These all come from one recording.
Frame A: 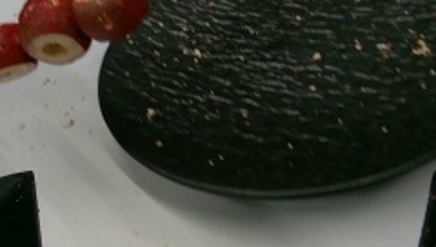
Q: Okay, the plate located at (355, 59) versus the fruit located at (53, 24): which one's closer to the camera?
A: the fruit
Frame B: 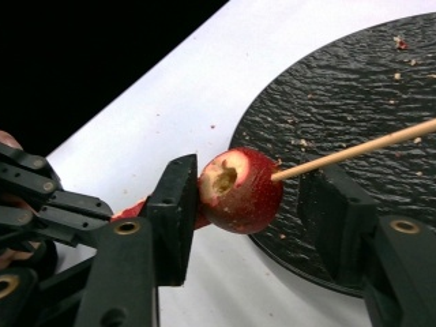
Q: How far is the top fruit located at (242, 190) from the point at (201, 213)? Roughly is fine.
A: around 20 mm
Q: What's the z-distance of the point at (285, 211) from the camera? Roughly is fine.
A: around 176 mm
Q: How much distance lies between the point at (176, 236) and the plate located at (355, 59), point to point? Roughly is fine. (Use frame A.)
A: around 125 mm
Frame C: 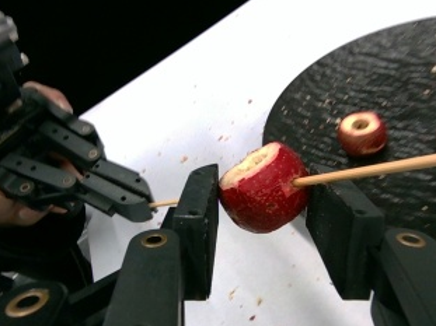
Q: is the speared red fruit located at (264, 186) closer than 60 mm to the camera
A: nope
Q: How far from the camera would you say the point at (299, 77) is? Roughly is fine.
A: around 266 mm
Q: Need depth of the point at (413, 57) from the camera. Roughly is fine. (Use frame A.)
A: around 193 mm
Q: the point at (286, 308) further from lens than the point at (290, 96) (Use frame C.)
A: nope
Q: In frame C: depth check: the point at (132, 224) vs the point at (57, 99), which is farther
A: the point at (132, 224)
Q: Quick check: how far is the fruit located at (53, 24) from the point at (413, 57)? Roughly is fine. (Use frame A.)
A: around 161 mm
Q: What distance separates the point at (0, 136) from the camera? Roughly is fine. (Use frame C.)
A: around 196 mm
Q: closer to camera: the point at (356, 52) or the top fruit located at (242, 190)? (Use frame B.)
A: the top fruit located at (242, 190)
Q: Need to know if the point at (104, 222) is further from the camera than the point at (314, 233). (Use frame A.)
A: yep
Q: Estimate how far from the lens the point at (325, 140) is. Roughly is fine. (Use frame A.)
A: around 170 mm
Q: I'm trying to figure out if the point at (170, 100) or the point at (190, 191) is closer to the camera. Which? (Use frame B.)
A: the point at (190, 191)
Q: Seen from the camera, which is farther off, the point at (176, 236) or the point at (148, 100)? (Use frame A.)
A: the point at (148, 100)
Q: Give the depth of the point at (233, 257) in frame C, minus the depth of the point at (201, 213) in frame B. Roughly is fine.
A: 103 mm
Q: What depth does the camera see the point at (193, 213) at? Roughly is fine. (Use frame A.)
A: around 177 mm
